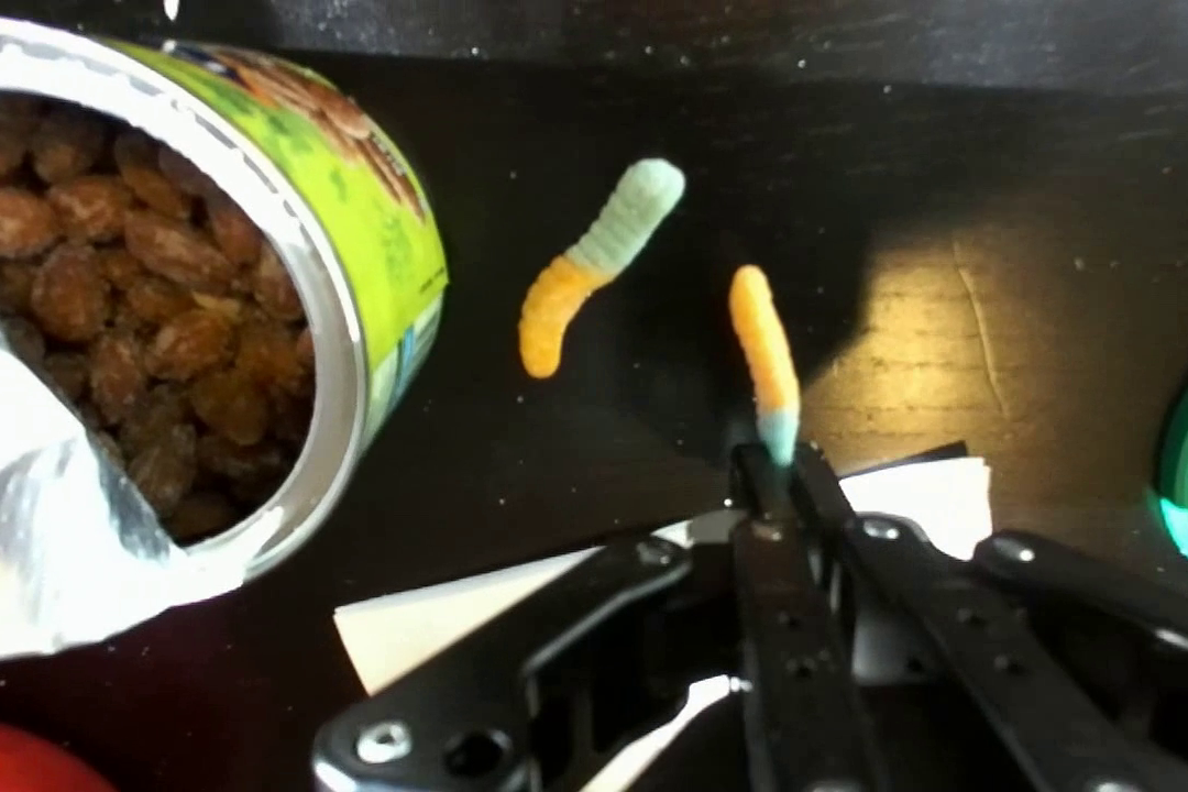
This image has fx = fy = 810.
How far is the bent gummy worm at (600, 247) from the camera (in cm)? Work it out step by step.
Physical size: about 5.1 cm
Edge pixels: (521, 359), (663, 161)
Size in the image = sqrt((663 - 521)^2 + (359 - 161)^2) = 244 px
Depth = focal length * physical size / size in the image = 810 * 5.1 / 244 = 16.9 cm
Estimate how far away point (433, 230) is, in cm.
16.3
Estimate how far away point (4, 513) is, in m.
0.112
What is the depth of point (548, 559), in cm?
19.9
